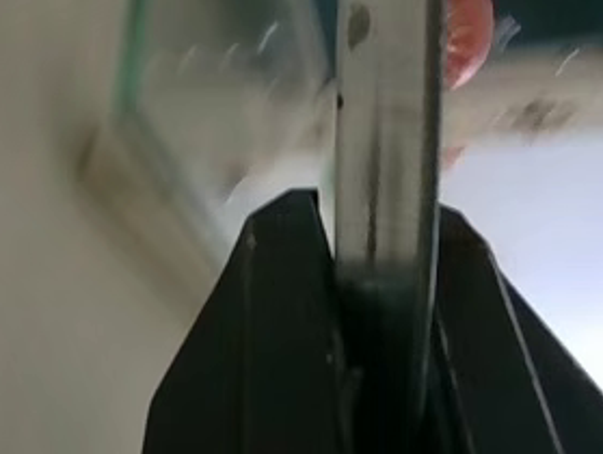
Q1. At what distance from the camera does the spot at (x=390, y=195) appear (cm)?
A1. 6.7 centimeters

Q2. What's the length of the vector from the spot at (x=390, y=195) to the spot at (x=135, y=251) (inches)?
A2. 6.7 inches

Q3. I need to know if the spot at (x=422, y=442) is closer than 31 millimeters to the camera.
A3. No

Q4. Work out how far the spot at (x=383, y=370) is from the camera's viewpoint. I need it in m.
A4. 0.069 meters

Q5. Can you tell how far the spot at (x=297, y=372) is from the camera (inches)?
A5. 2.5 inches

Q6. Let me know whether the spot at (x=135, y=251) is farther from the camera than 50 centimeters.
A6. No

